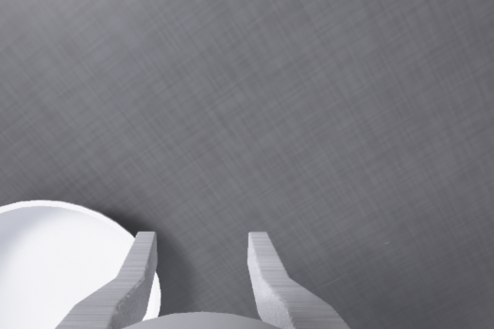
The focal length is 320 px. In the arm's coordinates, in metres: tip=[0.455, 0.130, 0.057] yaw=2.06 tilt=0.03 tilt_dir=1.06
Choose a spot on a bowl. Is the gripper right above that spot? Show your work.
Bowl: at (33, 270)
Spot straight below the gripper: (200, 165)
Offset right in the image ≈ -0.106 m
Offset up in the image ≈ -0.069 m
Image right, in the arm's axes = (cos(yaw), sin(yaw)) = (cos(2.06), sin(2.06)) = (-0.470, 0.883)
Image up, in the arm's axes = (-sin(yaw), cos(yaw)) = (-0.883, -0.470)
Move = offset right * image right + offset up * image up = -0.106 * (-0.470, 0.883) + (-0.069) * (-0.883, -0.470) = (0.111, -0.061) m
Target = tip + move = (0.455, 0.130) + (0.111, -0.061) = (0.566, 0.069) m
Distance to move = sqrt(0.111^2 + (-0.061)^2) = 0.127 m
Lined up (within 0.02 m)? 0.127 >= 0.02, so no
